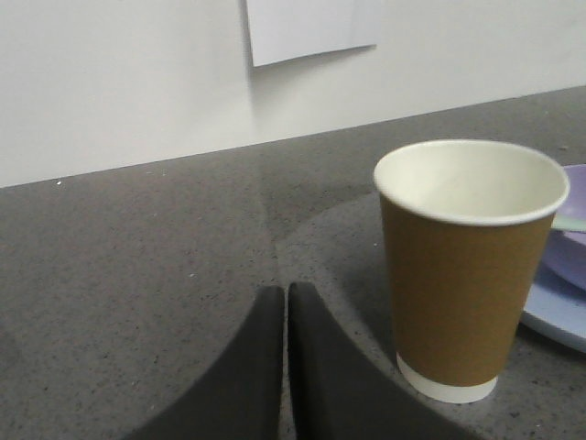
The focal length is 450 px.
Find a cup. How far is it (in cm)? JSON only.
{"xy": [469, 266], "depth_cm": 19.9}
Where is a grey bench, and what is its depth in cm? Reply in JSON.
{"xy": [138, 276], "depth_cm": 38.2}
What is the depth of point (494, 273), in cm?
19.9
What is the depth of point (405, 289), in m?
0.233
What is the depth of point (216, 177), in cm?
54.6
